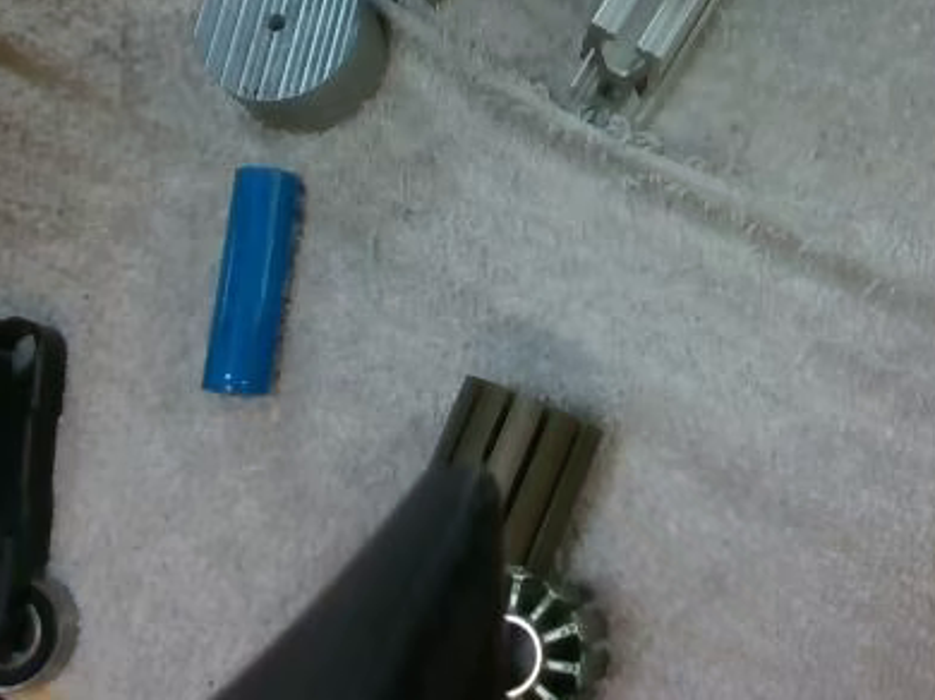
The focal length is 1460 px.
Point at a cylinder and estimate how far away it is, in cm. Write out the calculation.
Pixel: (267, 195)
Edge pixels: (236, 394), (271, 169)
Apparent span = sqrt((271 - 236)^2 + (394 - 169)^2) = 228 px
Physical span: about 6.4 cm
Distance from the camera = focal length * physical span / apparent span = 1460 * 6.4 / 228 = 41.0 cm
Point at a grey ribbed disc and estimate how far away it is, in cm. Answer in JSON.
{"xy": [286, 34], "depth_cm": 41.8}
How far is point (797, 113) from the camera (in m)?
0.424
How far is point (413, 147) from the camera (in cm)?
43.3
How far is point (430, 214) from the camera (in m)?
0.426
